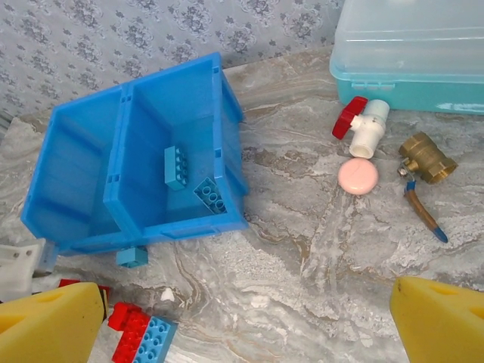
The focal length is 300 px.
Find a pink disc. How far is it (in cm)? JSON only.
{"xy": [358, 175], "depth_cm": 37.5}
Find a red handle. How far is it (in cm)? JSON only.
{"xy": [349, 118], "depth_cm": 38.9}
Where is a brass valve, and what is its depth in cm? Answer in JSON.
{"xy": [425, 155], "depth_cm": 34.6}
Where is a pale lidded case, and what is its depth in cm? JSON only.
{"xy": [408, 53], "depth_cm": 32.6}
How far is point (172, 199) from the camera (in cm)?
47.3
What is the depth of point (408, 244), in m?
0.342
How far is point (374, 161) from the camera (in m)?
0.396
